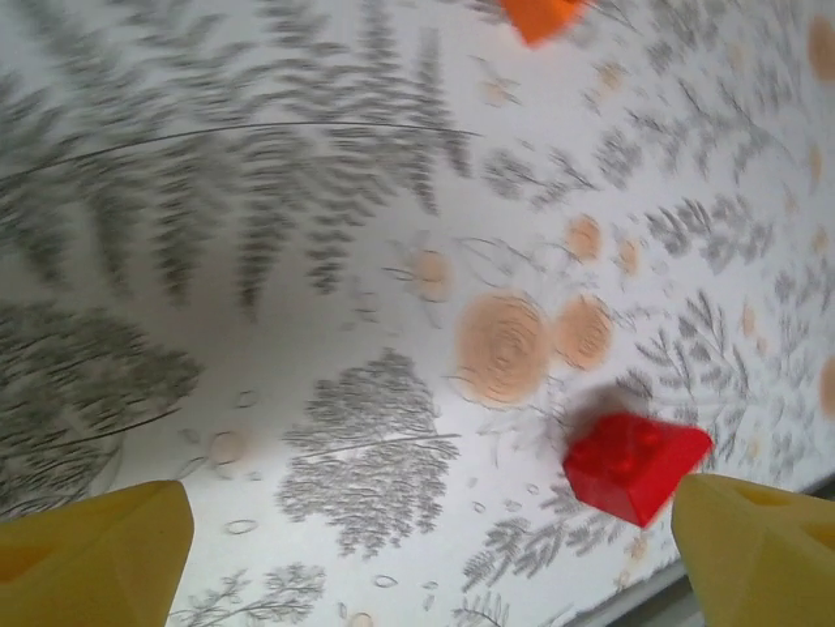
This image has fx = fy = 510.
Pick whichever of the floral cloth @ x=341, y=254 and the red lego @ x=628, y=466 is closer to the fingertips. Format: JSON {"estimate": "floral cloth"}
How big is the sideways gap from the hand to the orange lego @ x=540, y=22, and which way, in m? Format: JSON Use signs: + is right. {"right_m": 0.039}
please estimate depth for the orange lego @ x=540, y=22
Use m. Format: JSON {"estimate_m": 0.176}
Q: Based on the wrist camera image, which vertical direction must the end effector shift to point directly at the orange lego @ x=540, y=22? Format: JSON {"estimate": "up"}
